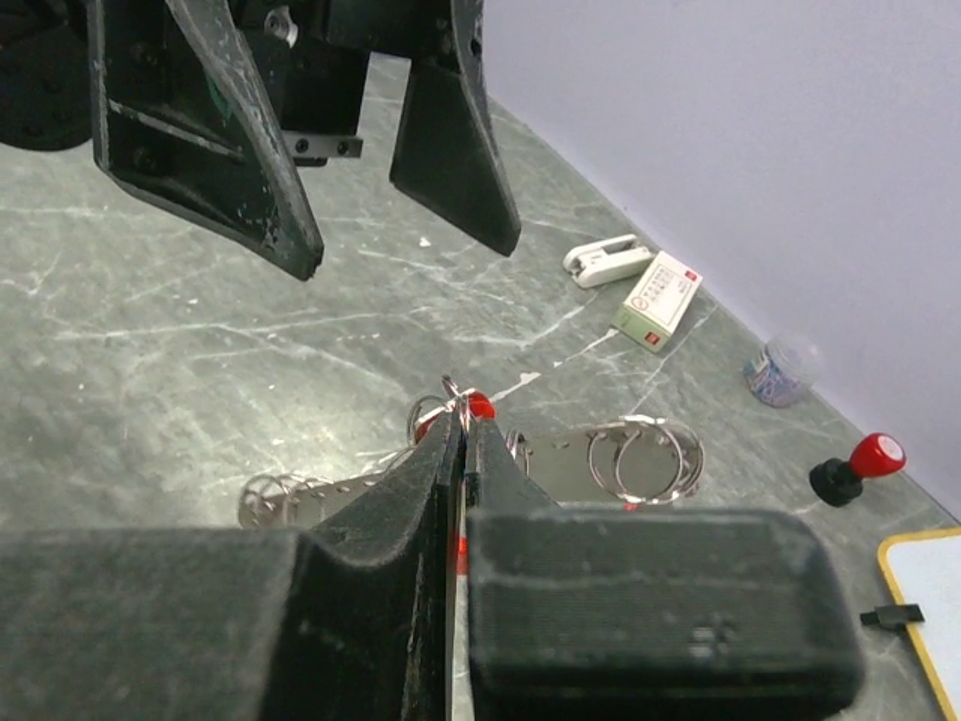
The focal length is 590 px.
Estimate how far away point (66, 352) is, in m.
0.41
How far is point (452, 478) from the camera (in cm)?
10.7
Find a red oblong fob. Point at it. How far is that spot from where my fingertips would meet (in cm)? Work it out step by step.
Where the fingertips would meet: at (479, 423), depth ≈ 14.9 cm
Red oblong fob: at (879, 457), depth ≈ 49.2 cm
Forward = object depth - fingertip depth = 49.2 - 14.9 = 34.3 cm
Right of the fingertips ≈ 32.9 cm
Down from the fingertips ≈ 6.8 cm
Straight-line distance = √(forward² + right² + down²) = √(34.3² + 32.9² + 6.8²) = 48.0 cm
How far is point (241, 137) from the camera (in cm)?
16.1
